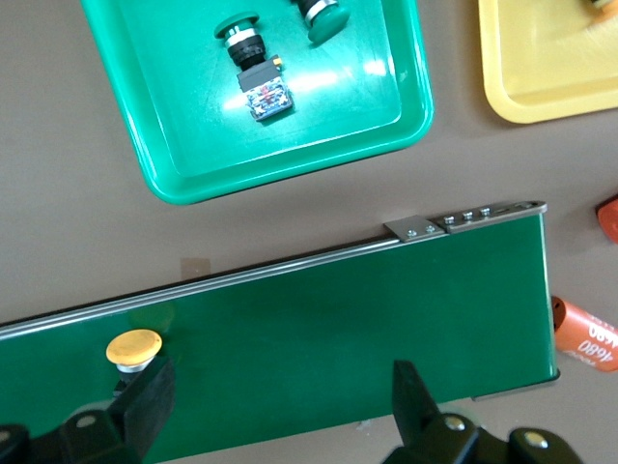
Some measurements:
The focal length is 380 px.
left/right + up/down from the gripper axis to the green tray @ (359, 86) 5.5 cm to the right / 16.8 cm up.
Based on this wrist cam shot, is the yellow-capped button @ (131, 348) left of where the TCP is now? Yes.
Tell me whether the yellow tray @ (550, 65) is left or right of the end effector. Right.
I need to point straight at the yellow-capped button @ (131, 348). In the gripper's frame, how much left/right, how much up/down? 12.6 cm to the left / 4.2 cm down.
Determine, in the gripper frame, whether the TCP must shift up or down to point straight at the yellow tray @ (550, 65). Up.
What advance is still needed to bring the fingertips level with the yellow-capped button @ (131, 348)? 11.7 cm.
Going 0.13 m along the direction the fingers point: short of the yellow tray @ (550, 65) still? Yes.
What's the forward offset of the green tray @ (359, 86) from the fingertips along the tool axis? 18.2 cm.
